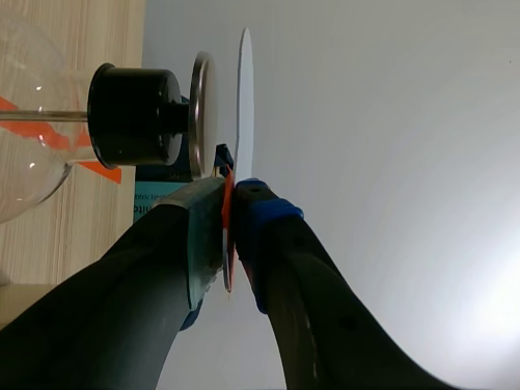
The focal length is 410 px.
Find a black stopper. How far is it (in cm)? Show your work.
Location: (136, 110)
Edge pixels: (87, 116), (188, 116)
Span in pixels = 188 - 87 = 101 px
Real span ≈ 3.4 cm
Distance = focal length × real span / span in pixels = 410 × 3.4 / 101 = 13.8 cm
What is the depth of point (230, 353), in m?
1.66
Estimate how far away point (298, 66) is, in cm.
99.7
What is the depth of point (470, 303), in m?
1.47
